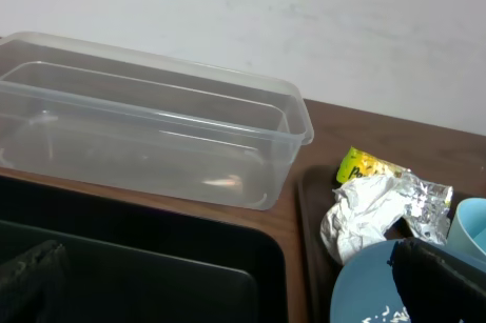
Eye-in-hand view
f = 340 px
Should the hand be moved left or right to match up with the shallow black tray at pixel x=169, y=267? left
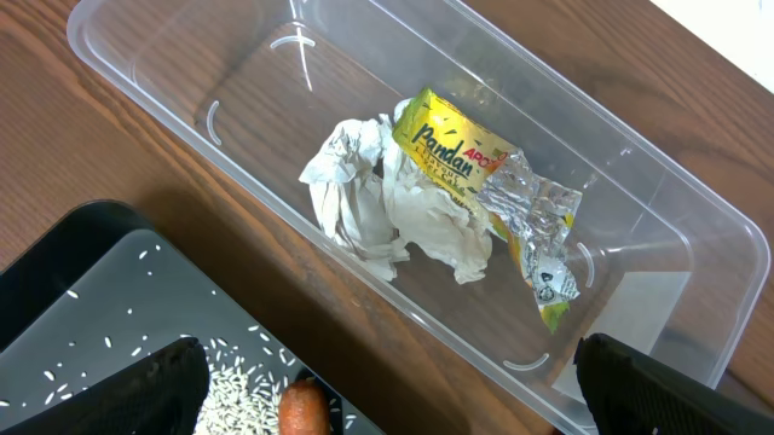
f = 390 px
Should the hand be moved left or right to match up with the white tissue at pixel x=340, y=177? left
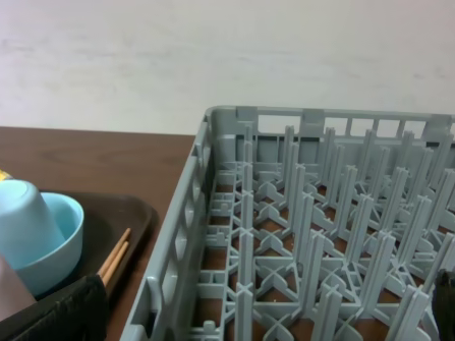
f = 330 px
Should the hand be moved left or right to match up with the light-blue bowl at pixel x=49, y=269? left
